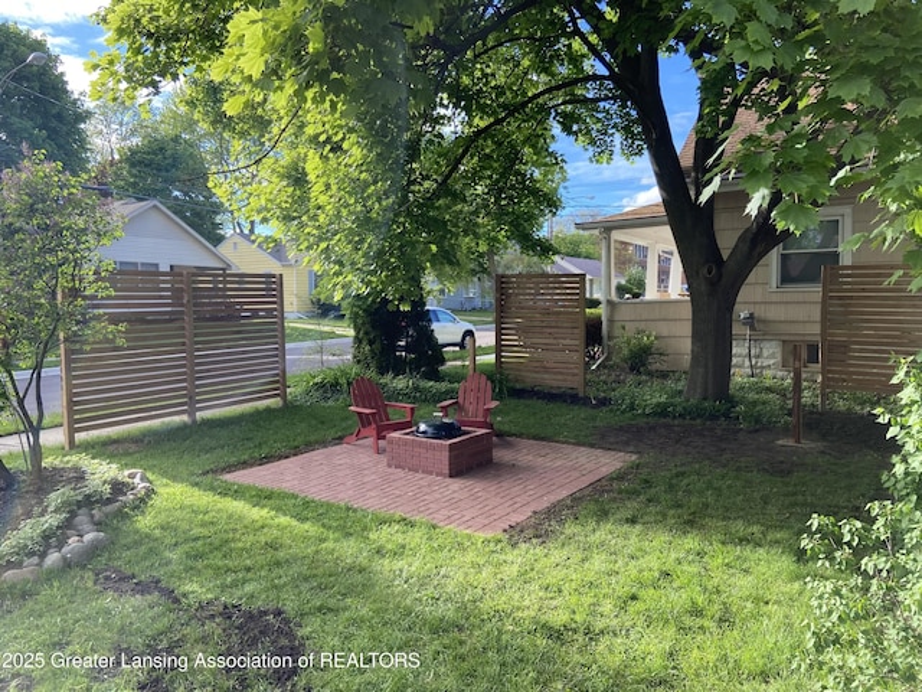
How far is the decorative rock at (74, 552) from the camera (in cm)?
389.8
